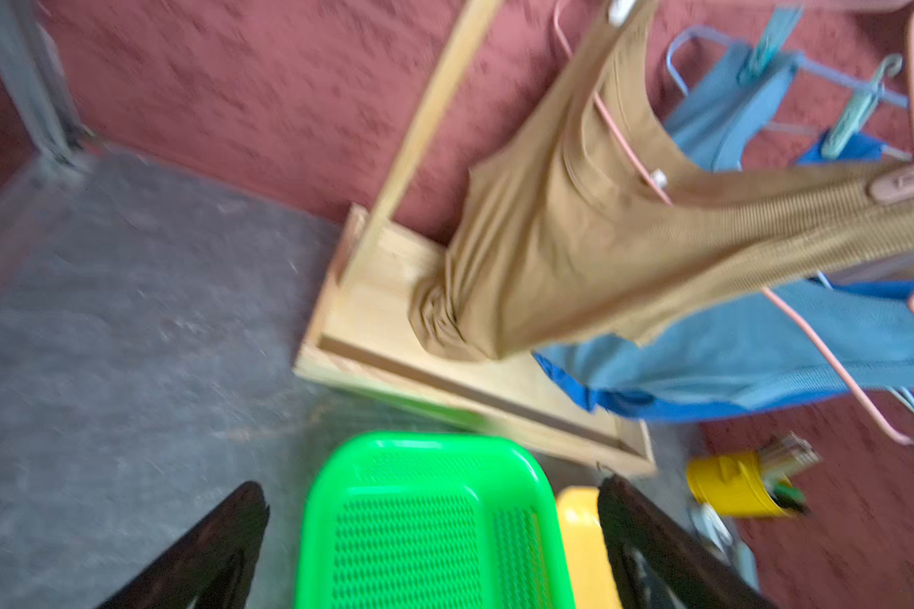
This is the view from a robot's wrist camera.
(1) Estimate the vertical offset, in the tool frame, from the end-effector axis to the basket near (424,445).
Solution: down: 187 mm
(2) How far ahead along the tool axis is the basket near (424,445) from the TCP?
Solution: 183 mm
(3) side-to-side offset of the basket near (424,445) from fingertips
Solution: left: 8 mm
